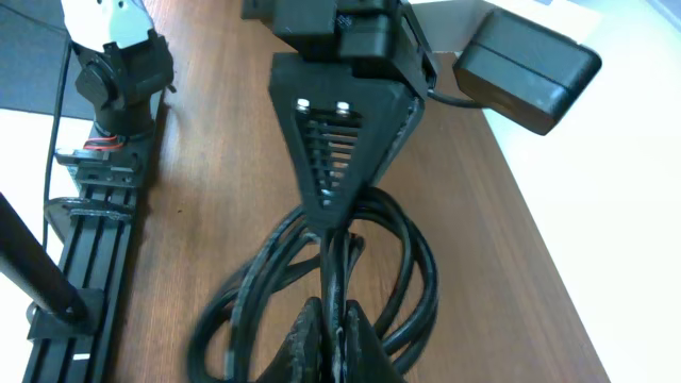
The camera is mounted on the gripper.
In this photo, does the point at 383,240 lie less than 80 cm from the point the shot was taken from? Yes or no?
Yes
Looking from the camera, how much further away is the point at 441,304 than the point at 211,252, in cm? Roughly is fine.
9
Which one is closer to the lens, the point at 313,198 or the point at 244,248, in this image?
point at 313,198
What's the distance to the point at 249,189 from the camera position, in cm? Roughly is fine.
51
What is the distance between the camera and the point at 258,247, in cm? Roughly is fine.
47
